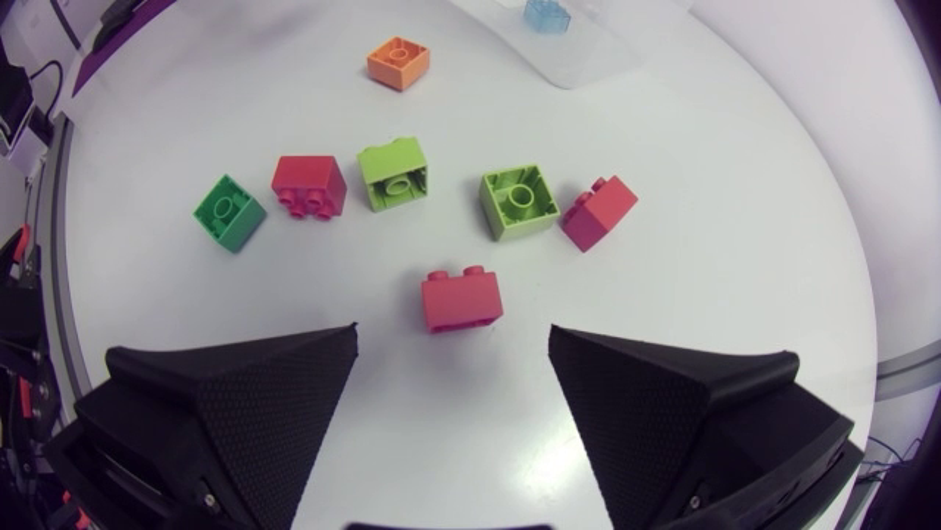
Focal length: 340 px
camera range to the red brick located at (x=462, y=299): 13 cm
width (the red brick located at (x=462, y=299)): 2 cm
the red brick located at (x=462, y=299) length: 3 cm
